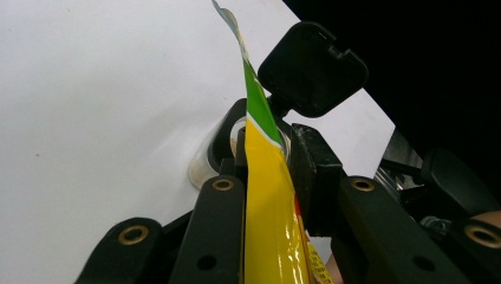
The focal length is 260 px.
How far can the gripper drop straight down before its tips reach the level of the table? 173 mm
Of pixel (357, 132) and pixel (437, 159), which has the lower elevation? pixel (357, 132)
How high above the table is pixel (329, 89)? 129 mm
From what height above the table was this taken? 262 mm
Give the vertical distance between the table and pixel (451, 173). 69 mm
